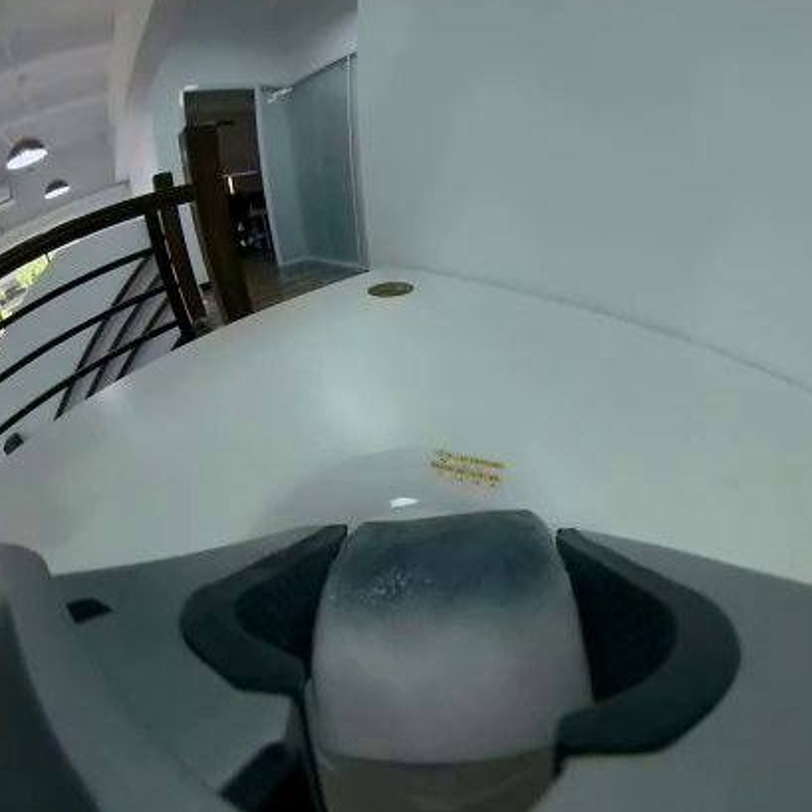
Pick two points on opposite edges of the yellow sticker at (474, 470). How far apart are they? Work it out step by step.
Real size ≈ 4.2 cm
Opposite edges: (431, 461), (503, 477)
Apparent size = √((503 - 431)² + (477 - 461)²) = 74 px
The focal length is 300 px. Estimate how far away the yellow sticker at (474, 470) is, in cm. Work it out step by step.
Distance = focal length × real size / apparent size = 300 × 4.2 / 74 = 17.0 cm
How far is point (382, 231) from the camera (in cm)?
49.8
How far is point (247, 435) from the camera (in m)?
0.187
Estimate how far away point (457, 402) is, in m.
0.211
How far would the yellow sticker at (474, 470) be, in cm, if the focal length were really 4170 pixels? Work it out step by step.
Distance = focal length × real size / apparent size = 4170 × 4.2 / 74 = 236.7 cm
